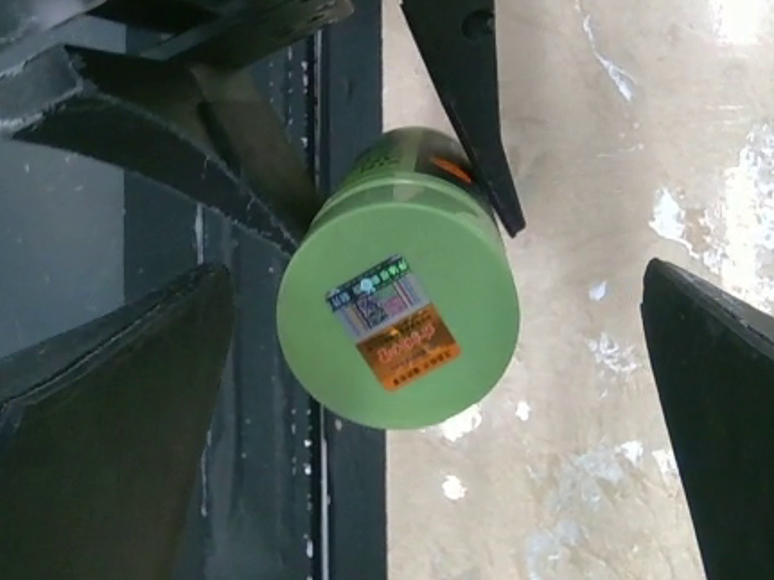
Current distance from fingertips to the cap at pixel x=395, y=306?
The fingertips are 12 mm from the cap at pixel x=395, y=306.
